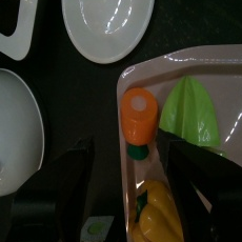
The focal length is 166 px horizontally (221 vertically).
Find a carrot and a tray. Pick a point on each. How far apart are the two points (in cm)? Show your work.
Carrot: at (140, 117), depth ≈ 15.0 cm
Tray: at (224, 66), depth ≈ 14.4 cm
Gap across the image ≈ 8.0 cm
Depth gap = 15.0 - 14.4 = 0.6 cm
Distance = √(gap across the image² + depth gap²) = √(8.0² + 0.6²) = 8.0 cm
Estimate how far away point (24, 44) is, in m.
0.181
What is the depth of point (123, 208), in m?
0.194
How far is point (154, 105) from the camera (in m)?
0.154
